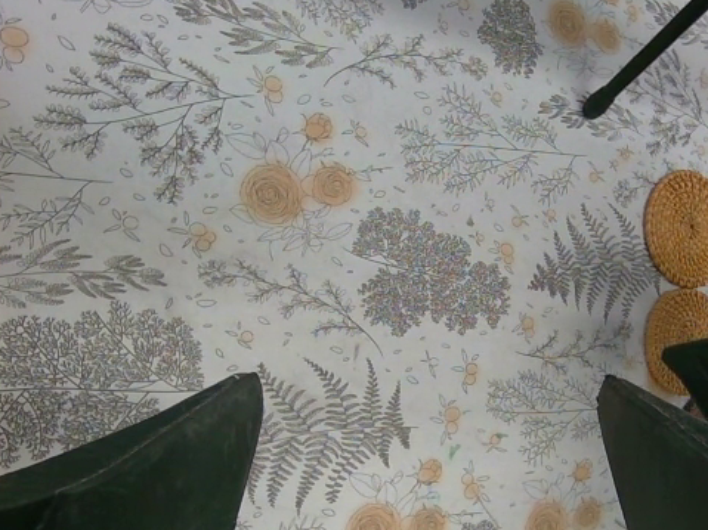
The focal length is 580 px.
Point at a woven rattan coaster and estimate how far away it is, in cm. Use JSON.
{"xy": [686, 211], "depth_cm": 52.6}
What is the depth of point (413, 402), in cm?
41.4
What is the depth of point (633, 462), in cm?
12.5
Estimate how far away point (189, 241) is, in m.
0.351
